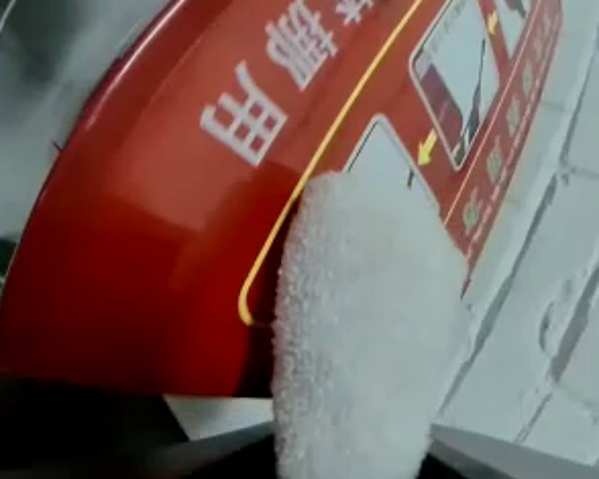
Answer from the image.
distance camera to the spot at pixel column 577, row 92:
8.8 inches
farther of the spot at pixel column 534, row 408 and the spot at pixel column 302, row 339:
The spot at pixel column 534, row 408
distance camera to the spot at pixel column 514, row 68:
5.5 inches
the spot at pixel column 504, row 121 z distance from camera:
5.7 inches
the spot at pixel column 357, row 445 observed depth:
2.2 inches
